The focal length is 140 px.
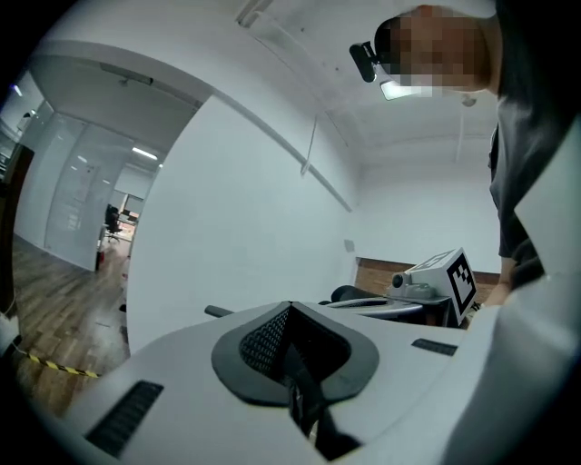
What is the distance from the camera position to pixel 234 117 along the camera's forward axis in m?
0.774

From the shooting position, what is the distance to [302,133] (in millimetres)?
1168

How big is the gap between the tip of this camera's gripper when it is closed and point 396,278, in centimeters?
14.4

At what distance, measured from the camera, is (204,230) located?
2.455 ft

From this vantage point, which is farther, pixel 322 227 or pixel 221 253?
pixel 322 227

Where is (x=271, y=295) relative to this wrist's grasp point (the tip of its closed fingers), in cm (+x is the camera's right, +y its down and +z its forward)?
(-16.2, 48.4, 102.2)

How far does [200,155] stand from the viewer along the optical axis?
0.678 metres

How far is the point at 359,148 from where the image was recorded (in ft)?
6.385

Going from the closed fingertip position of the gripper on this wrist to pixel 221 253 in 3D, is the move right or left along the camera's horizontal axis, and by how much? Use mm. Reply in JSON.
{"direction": "left", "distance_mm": 447}

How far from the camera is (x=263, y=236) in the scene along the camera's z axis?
1042mm

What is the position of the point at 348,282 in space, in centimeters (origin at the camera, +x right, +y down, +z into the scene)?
(96.9, 81.3, 210.9)

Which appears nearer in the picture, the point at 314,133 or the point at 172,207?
the point at 172,207

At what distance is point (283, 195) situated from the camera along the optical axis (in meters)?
1.143

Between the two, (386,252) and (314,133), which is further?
(386,252)

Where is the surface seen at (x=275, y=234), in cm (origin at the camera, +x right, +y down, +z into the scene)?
(-11.5, 0.7, 111.6)

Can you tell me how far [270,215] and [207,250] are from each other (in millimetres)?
521

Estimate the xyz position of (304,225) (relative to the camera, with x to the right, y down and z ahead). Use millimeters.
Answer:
(148, -81, 1348)

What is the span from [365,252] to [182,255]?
222.8 centimetres

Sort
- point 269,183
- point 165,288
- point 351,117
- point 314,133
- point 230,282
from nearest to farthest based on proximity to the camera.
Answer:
point 165,288
point 230,282
point 269,183
point 314,133
point 351,117

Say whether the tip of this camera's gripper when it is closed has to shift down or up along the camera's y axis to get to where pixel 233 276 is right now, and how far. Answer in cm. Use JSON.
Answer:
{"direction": "down", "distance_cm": 24.2}

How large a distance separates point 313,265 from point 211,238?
1086 millimetres

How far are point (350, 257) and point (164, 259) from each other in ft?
7.470

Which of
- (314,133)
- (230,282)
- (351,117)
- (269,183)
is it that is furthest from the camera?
(351,117)

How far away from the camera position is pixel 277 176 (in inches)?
42.62

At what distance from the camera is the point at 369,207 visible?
2.096 metres

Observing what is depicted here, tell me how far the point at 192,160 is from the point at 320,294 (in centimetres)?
185.7

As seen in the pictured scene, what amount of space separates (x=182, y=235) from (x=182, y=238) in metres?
0.016
